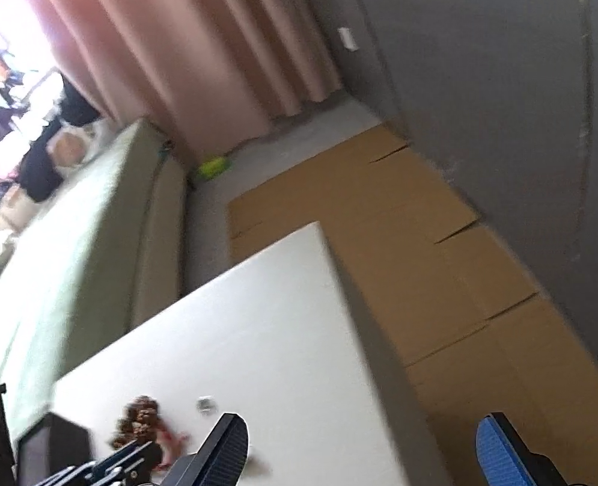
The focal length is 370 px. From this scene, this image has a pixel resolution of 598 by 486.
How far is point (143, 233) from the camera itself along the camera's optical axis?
0.98 m

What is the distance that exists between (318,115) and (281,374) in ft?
4.90

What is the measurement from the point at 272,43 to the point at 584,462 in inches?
64.41

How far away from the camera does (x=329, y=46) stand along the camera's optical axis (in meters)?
1.43

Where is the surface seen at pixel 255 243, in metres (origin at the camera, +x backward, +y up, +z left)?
(-1.151, 0.001, 0.134)

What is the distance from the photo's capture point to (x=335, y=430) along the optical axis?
0.21 metres

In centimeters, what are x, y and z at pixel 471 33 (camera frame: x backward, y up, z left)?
(-46.4, 33.9, -24.0)

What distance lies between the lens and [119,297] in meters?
0.73

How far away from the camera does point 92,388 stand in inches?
14.52

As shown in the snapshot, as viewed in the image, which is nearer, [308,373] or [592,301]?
[308,373]

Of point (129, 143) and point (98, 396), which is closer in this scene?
point (98, 396)

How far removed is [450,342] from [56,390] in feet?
2.22

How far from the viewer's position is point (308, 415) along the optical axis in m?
0.23

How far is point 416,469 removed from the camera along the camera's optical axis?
0.651 ft

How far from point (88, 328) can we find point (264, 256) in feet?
1.45

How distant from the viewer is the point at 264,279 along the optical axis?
334mm

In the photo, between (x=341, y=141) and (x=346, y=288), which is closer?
(x=346, y=288)
